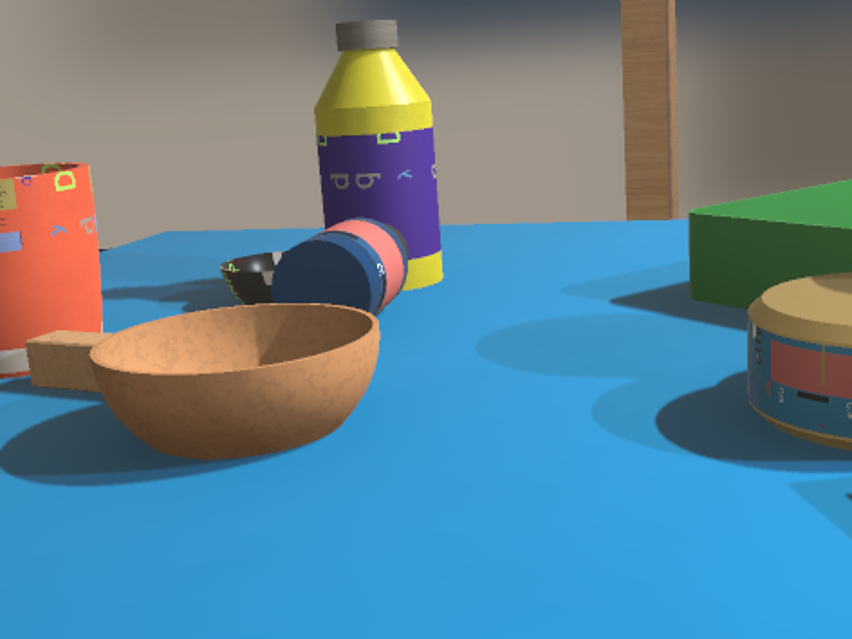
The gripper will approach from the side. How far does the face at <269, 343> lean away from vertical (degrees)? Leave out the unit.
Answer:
20
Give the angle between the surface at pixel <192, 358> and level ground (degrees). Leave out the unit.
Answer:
67
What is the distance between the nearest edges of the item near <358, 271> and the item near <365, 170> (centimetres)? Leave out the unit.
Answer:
1.0
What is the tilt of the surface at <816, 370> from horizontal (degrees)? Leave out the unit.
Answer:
90
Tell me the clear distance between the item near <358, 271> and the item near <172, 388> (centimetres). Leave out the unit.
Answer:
5.9
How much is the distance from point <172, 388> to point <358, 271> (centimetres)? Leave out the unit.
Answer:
15.0
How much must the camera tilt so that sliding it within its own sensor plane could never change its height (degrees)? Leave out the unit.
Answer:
77
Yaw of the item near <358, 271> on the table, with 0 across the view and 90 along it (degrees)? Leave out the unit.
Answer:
76
